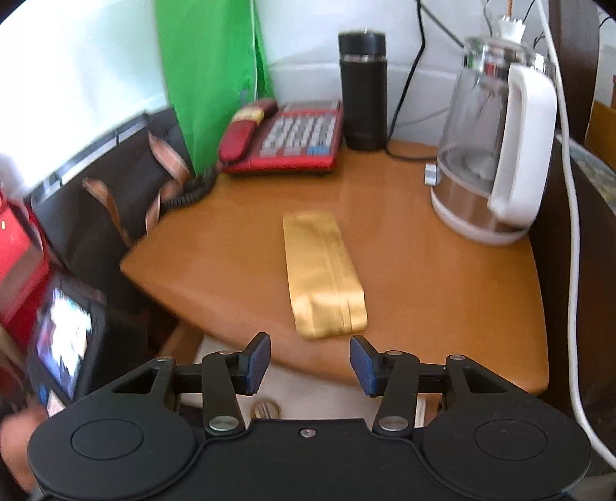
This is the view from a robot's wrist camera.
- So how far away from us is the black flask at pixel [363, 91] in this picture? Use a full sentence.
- The depth of the black flask at pixel [363, 91] is 35.0 cm.
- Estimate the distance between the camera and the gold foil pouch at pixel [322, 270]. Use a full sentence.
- Looking through the camera, the gold foil pouch at pixel [322, 270] is about 23.1 cm away.
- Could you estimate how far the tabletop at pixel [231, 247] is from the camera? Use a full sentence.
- In camera coordinates, the tabletop at pixel [231, 247] has a depth of 30.1 cm.
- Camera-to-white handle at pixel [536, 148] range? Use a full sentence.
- The white handle at pixel [536, 148] is at a depth of 13.9 cm.
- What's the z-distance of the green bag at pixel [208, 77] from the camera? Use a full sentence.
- The green bag at pixel [208, 77] lies at roughly 44.3 cm from the camera.
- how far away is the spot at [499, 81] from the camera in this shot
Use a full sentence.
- The camera is separated from the spot at [499, 81] by 17.2 cm.
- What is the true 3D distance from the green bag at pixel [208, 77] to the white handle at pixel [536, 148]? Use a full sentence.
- distance from the green bag at pixel [208, 77] to the white handle at pixel [536, 148] is roughly 54.5 cm
